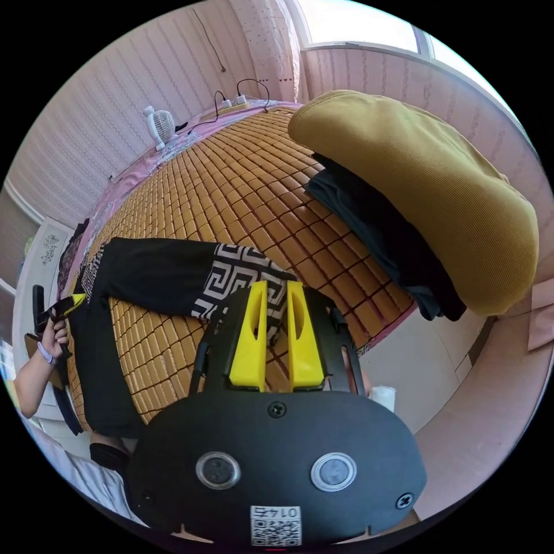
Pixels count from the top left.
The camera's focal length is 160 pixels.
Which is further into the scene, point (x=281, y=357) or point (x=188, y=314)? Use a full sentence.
Given point (x=281, y=357) and point (x=188, y=314), the farther one from the lens is point (x=188, y=314).
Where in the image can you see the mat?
(x=242, y=184)
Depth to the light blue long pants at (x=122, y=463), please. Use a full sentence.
The camera can't see the light blue long pants from here.
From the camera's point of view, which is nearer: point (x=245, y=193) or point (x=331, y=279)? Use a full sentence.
Point (x=245, y=193) and point (x=331, y=279) differ in depth, and the closer of them is point (x=331, y=279).
